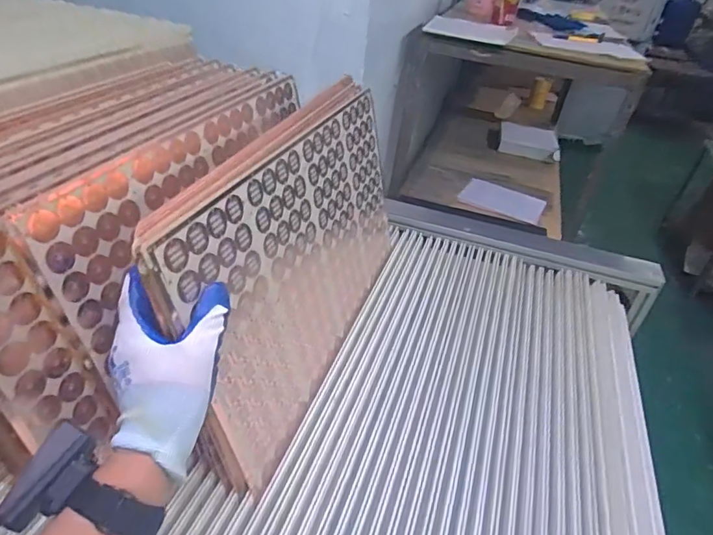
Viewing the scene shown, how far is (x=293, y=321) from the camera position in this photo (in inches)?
22.06

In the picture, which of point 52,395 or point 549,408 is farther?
point 549,408

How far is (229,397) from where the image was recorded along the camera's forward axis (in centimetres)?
45.4

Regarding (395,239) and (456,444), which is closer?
(456,444)

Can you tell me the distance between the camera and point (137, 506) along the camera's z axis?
1.124ft

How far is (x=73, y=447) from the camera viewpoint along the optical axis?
34.6 cm

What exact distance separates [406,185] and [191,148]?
1270 mm

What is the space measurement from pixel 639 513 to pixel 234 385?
1.457ft

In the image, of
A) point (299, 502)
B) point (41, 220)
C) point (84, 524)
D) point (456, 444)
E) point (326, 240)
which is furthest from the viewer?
point (326, 240)

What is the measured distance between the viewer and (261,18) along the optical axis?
3.477 feet

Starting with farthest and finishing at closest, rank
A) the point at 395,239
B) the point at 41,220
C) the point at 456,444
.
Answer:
the point at 395,239 → the point at 456,444 → the point at 41,220

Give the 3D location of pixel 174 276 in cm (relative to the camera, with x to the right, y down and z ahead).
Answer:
(-14.4, 0.7, 38.5)

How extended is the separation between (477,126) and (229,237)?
82.39 inches

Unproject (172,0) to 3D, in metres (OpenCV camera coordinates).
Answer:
(-0.412, -0.597, 1.092)

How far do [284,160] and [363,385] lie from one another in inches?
11.61

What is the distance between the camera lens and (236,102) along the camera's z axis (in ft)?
2.078

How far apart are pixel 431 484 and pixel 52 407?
14.89 inches

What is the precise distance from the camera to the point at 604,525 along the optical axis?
0.501 meters

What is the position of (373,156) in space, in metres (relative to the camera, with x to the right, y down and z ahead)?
(0.026, -0.174, 0.760)

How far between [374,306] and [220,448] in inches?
13.14

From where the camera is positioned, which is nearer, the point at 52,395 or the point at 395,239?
the point at 52,395

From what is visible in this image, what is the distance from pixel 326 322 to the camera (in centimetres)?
63.5

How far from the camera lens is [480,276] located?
83.7cm
